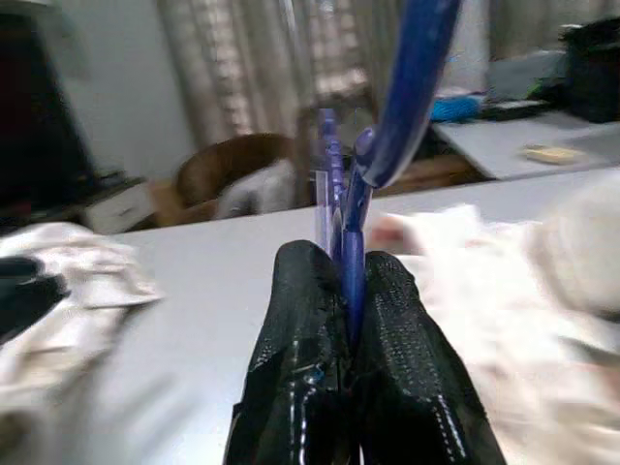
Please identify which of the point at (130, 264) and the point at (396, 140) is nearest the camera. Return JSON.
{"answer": "point at (396, 140)"}
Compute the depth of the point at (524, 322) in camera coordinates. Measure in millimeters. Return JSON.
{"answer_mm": 304}
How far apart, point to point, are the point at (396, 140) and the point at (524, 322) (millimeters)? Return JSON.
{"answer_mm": 303}
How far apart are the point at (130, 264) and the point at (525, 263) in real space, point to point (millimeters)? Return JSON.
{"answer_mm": 490}
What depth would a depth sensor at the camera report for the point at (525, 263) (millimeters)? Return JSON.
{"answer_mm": 392}
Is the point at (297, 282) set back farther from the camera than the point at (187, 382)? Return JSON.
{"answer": false}
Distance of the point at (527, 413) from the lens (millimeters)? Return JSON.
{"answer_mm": 232}
